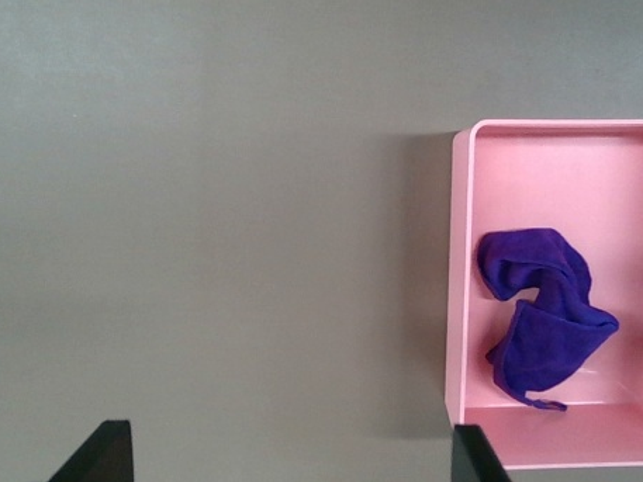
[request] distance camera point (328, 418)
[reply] Estimated at 605 mm.
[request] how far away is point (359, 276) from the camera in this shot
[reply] Maybe 572 mm.
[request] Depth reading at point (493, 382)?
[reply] Estimated at 594 mm.
